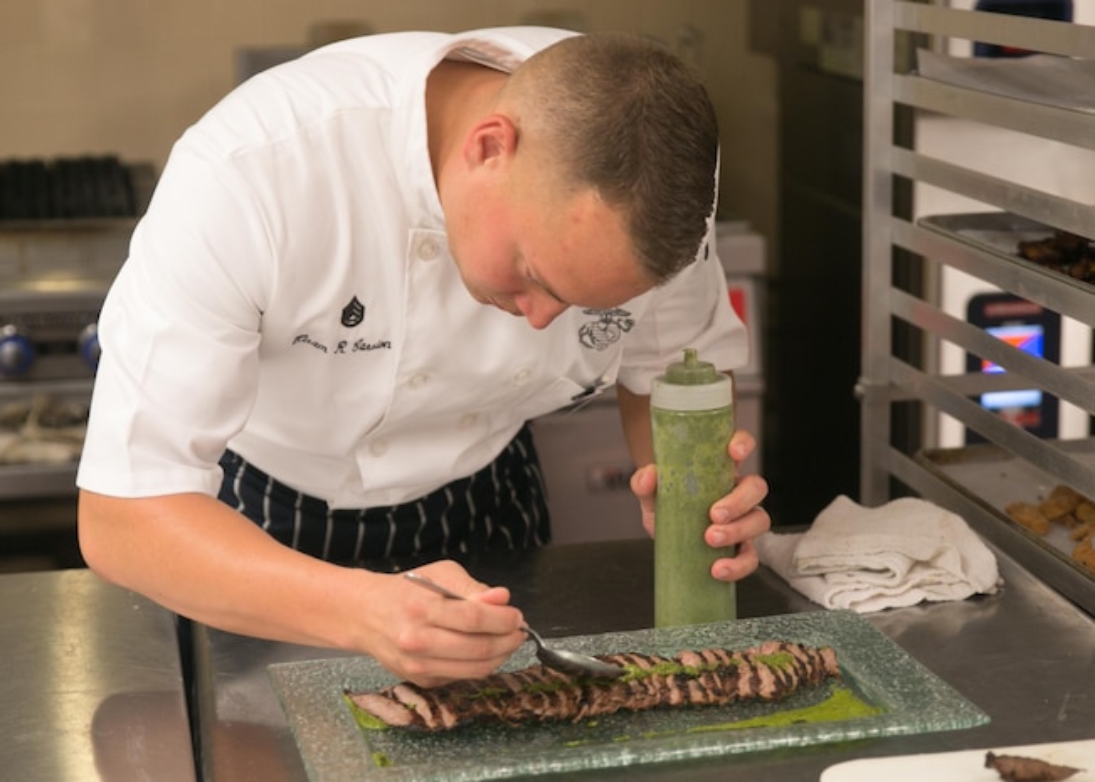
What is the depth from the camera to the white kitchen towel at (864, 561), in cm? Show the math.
Edge pixels: (759, 553), (994, 553)
Physical span parallel to the image plane ≈ 23.6 cm
Span in pixels = 994 - 759 = 235 px
Focal length ≈ 1650 px
Distance from the camera = focal length * physical span / span in pixels = 1650 * 23.6 / 235 = 165.7 cm
